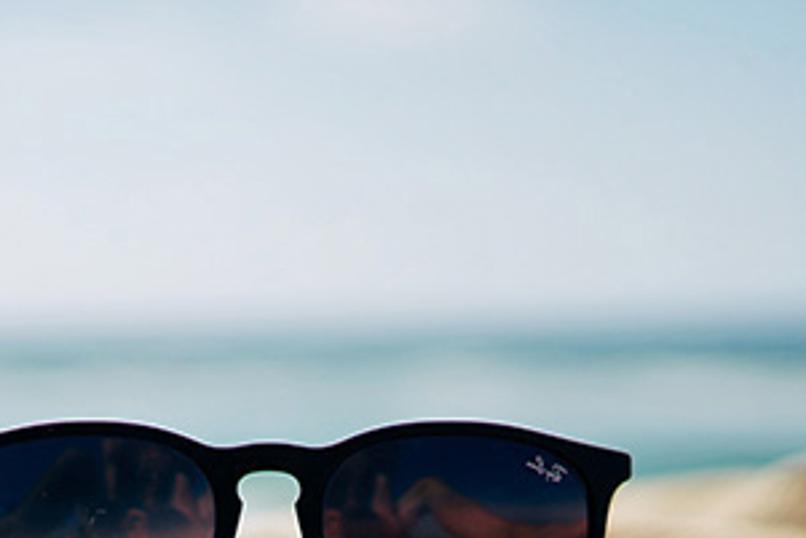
3D dist the surface at (153, 520) to the sunglasses seen at (360, 507): 42 millimetres.
lens-to-sunglasses nose bridge distance: 289 millimetres.
the sunglasses frame seen at (306, 512) range from camera: 298 millimetres.
the surface at (153, 520) range from camera: 295 millimetres.
viewer distance to the sunglasses seen at (360, 507): 299 millimetres.
the surface at (54, 515) depth: 296 millimetres.
